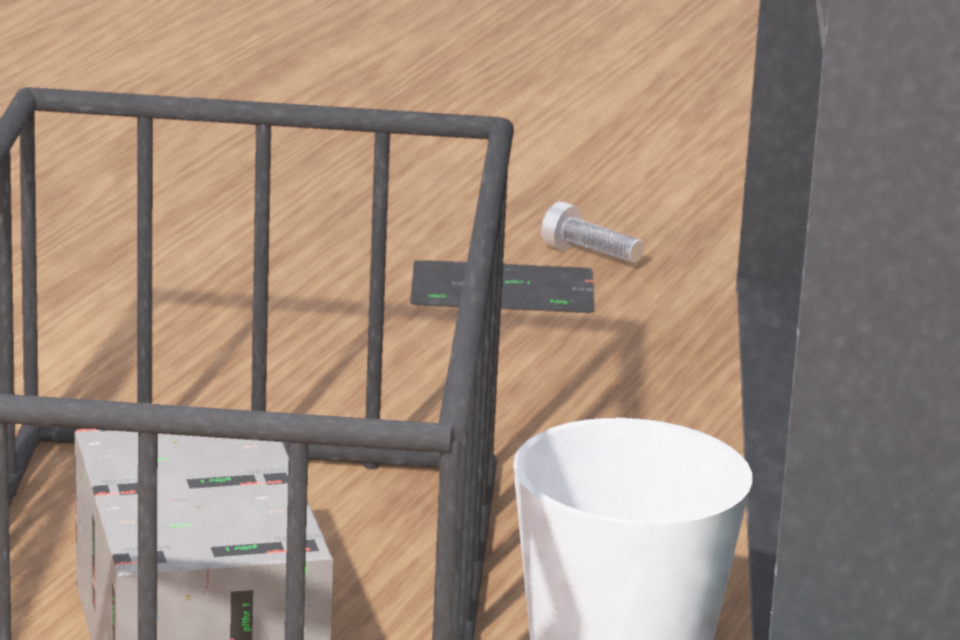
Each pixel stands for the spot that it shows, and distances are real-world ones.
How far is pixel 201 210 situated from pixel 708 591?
536 mm

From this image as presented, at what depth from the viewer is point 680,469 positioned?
111.2cm

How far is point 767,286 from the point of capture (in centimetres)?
145.8

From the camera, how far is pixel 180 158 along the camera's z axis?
1.60 m

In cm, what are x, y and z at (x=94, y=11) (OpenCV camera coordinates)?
(-22.7, -18.1, 181.9)

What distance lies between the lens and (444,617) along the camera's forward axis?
97.9cm

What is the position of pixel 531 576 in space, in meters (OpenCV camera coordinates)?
(0.018, 0.089, 1.078)

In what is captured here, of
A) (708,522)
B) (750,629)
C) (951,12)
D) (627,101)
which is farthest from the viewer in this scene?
(627,101)

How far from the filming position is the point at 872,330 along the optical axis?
0.99 metres

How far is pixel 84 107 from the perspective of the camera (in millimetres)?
1221

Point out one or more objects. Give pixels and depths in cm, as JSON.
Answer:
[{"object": "bolt", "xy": [574, 230], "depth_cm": 149.6}, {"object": "box", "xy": [197, 539], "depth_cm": 107.1}]

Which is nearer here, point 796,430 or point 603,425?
point 796,430

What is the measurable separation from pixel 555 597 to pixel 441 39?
30.61 inches

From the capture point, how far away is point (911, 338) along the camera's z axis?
994 millimetres

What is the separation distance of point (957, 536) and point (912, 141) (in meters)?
0.14

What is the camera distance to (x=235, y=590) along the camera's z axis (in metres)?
1.06

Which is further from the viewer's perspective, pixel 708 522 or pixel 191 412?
pixel 708 522

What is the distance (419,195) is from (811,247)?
1.971ft
